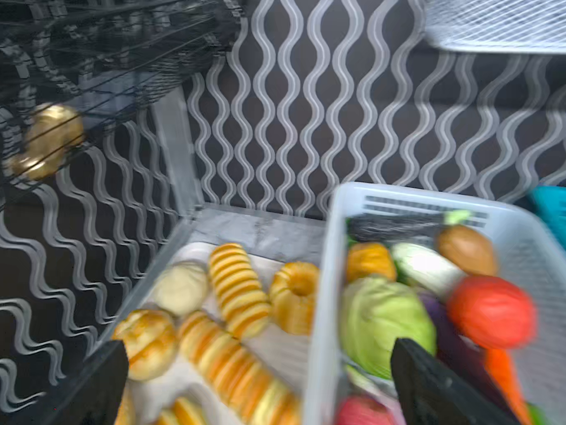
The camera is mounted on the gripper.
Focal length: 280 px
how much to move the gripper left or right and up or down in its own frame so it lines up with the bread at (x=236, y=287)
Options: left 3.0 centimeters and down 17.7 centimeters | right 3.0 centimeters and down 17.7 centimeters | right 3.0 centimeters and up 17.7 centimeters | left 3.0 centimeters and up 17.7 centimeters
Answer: left 3.0 centimeters and down 17.7 centimeters
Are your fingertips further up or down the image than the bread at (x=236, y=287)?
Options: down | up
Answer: down
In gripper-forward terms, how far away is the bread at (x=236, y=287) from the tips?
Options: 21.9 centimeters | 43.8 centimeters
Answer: 21.9 centimeters
